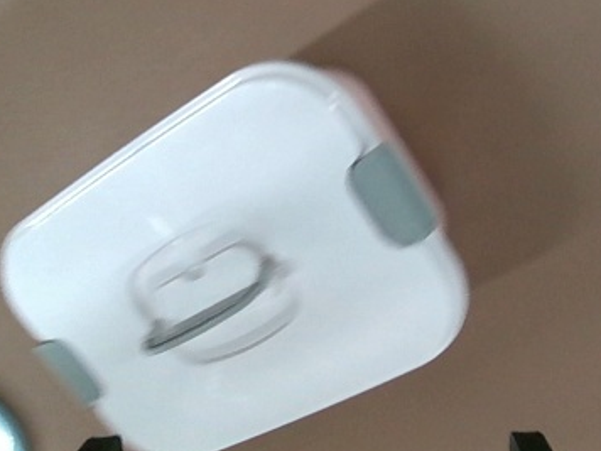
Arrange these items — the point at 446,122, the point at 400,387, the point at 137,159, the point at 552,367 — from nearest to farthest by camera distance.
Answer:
the point at 137,159 < the point at 446,122 < the point at 552,367 < the point at 400,387

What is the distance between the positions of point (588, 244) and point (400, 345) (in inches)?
8.28

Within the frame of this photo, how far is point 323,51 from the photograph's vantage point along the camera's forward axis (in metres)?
0.547

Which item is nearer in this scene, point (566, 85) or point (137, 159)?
point (137, 159)

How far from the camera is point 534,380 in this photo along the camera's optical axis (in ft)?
2.017

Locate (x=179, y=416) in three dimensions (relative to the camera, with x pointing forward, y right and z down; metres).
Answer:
(0.544, -0.097, 0.155)

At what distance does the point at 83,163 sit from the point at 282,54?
237mm

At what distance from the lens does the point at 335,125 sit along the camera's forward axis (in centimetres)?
40.9

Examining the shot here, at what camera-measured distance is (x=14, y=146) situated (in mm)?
676

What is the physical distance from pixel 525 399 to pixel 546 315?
0.098m

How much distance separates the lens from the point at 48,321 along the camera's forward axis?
542 millimetres

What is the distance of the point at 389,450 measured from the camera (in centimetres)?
70.0

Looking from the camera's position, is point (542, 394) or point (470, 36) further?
point (542, 394)

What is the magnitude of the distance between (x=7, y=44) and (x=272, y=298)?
37.1cm

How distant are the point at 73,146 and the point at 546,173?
1.460 feet

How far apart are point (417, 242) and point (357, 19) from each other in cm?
21.1

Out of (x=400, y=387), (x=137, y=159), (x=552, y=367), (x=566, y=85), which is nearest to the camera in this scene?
(x=137, y=159)

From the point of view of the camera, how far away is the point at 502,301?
59.2 cm

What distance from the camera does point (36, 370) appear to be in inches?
31.53

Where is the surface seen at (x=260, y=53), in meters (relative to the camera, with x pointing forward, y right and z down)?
(0.563, -0.033, -0.148)

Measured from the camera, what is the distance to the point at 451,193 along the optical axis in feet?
1.852

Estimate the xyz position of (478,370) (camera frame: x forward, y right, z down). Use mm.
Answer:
(628, 174, 142)

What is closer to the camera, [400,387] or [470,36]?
[470,36]
